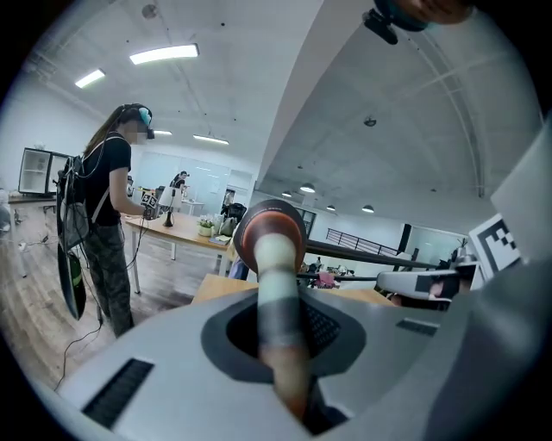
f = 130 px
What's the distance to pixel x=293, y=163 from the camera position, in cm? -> 489.4 cm
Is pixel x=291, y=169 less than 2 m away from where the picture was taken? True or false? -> false
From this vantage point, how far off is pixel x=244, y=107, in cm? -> 277.6 cm
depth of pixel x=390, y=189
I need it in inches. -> 164.2 in
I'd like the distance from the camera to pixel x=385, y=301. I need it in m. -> 0.652 m
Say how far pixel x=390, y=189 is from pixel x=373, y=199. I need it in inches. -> 33.4 in
